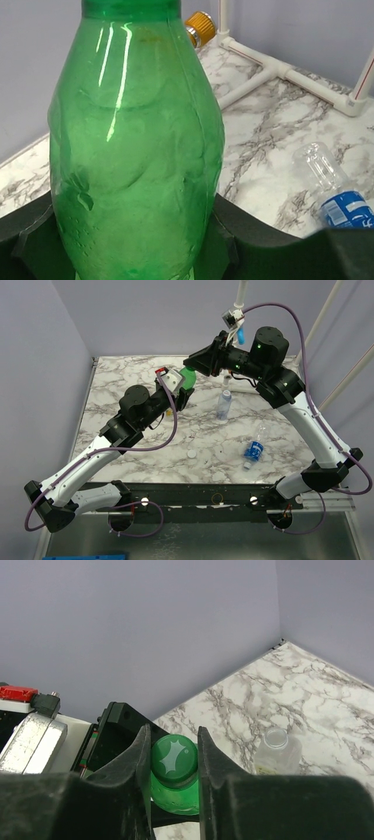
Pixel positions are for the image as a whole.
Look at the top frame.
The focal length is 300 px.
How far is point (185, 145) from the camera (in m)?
0.077
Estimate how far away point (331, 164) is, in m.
0.474
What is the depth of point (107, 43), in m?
0.069
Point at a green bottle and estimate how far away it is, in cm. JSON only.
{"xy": [133, 145], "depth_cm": 7.2}
